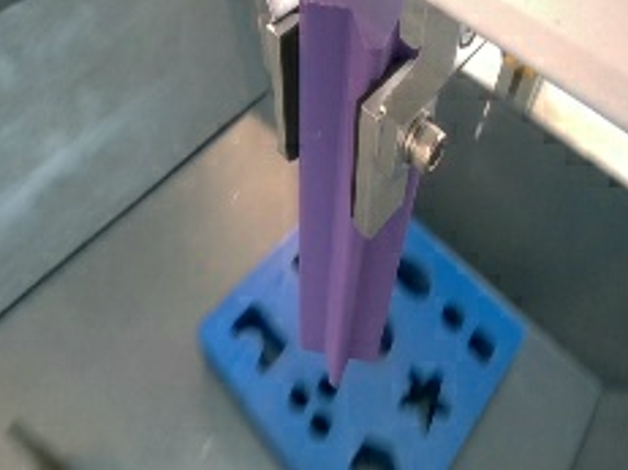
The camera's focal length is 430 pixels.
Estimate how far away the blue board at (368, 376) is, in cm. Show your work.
Physical span ≈ 23.5 cm
Edges: (281, 460), (473, 276)
Span in the image = √((473 − 281)² + (460 − 276)²) = 266 px
Depth = focal length × physical span / span in the image = 430 × 23.5 / 266 = 38.0 cm
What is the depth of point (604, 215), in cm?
37.6
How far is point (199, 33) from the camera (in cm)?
57.3
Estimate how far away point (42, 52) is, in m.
0.478
